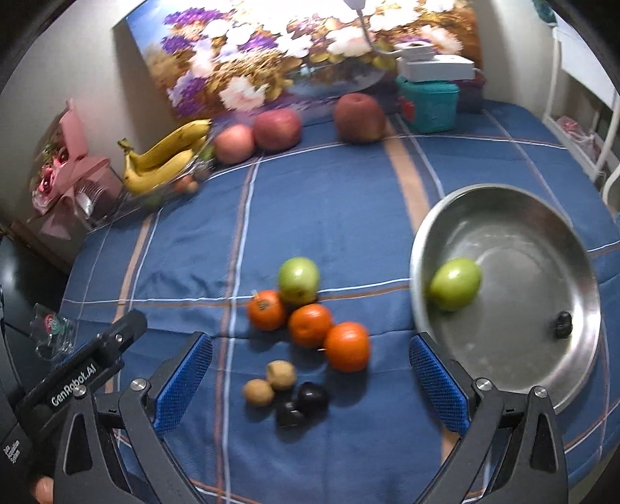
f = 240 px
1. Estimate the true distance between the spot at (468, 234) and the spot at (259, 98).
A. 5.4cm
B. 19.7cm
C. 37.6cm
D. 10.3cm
C.
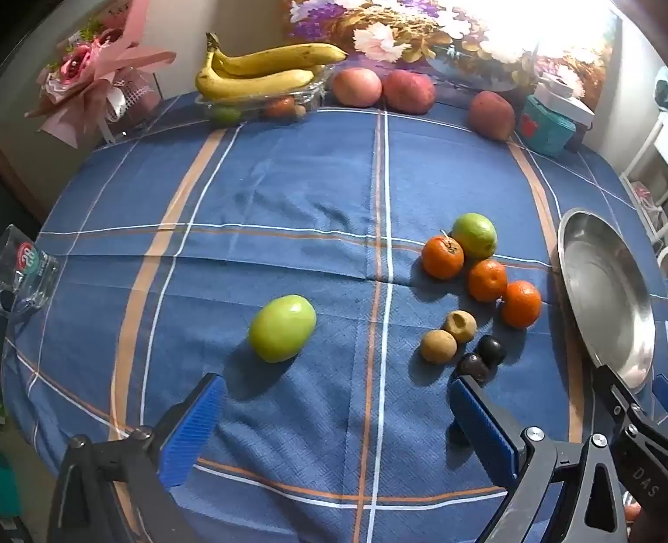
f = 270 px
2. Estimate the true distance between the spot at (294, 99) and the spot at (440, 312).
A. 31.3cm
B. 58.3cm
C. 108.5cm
A.
